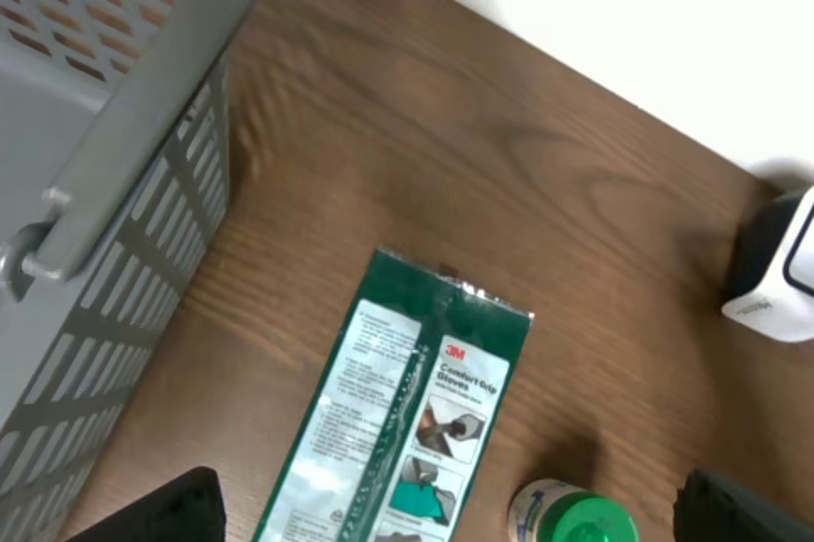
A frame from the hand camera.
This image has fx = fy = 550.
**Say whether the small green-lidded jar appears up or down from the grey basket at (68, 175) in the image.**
down

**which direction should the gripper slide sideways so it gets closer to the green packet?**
left

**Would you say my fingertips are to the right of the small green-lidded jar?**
No.

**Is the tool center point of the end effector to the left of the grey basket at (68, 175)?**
No.

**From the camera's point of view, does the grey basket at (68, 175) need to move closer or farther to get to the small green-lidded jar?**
farther

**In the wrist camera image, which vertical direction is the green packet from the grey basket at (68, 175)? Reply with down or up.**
down

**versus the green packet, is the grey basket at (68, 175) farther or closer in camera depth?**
closer

